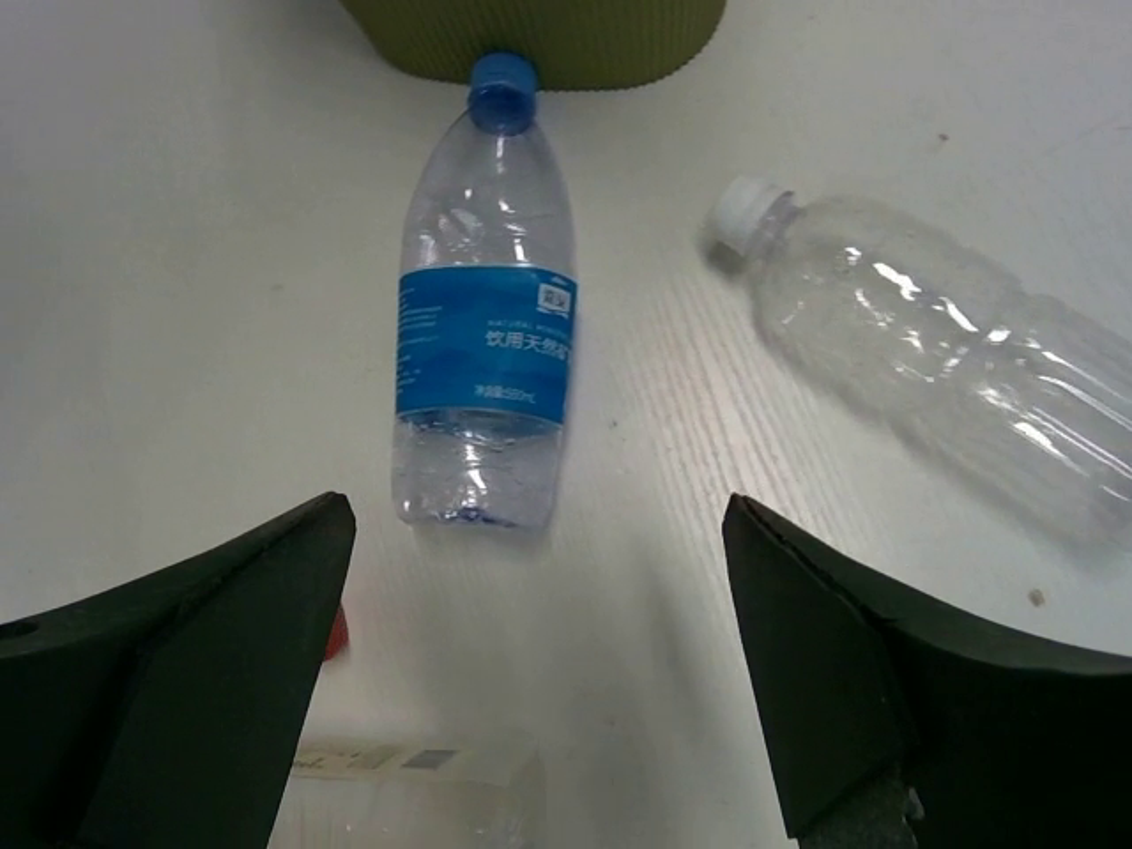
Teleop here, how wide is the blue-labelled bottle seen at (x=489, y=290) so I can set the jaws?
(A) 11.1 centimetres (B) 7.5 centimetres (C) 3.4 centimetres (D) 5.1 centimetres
B
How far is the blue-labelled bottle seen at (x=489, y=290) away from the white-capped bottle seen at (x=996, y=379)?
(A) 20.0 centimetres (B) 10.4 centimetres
A
